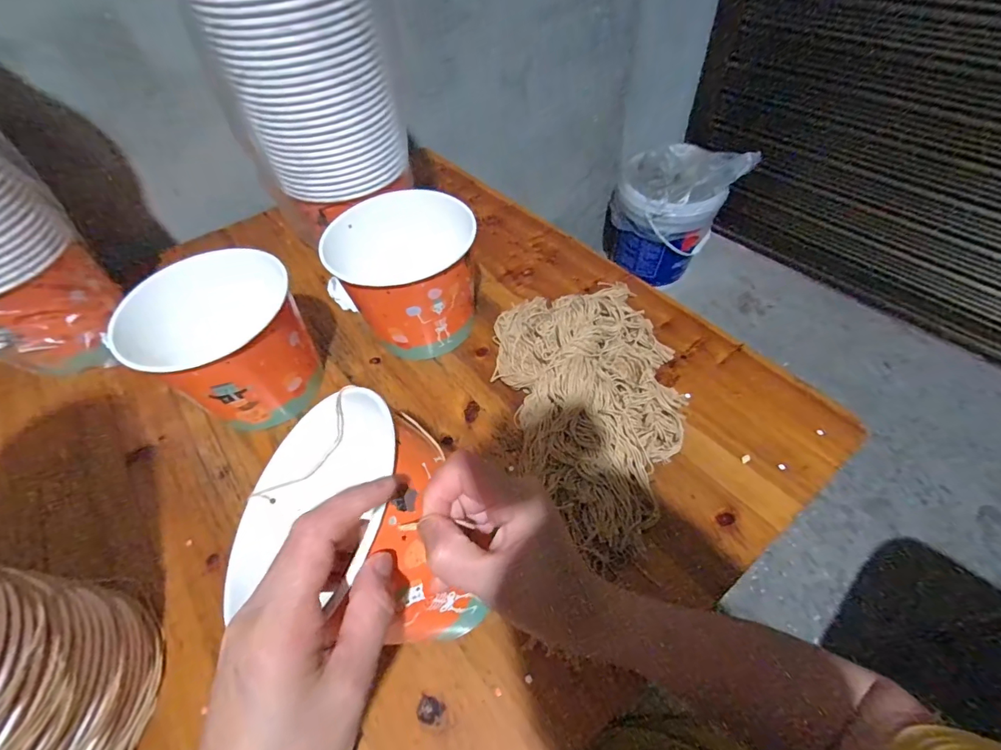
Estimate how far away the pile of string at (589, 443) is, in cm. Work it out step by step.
Endpoints: (535, 297), (621, 563)
True span ~ 29.2 cm
Span in pixels = sqrt((621 - 535)**2 + (563 - 297)**2) = 280 px
Focal length ~ 430 px
Distance from the camera = focal length * true span / span in pixels = 430 * 29.2 / 280 = 44.8 cm
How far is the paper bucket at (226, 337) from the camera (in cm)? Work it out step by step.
Endpoints: (104, 340), (313, 340)
True span ~ 22.7 cm
Span in pixels = 313 - 104 = 209 px
Distance from the camera = focal length * true span / span in pixels = 430 * 22.7 / 209 = 46.7 cm
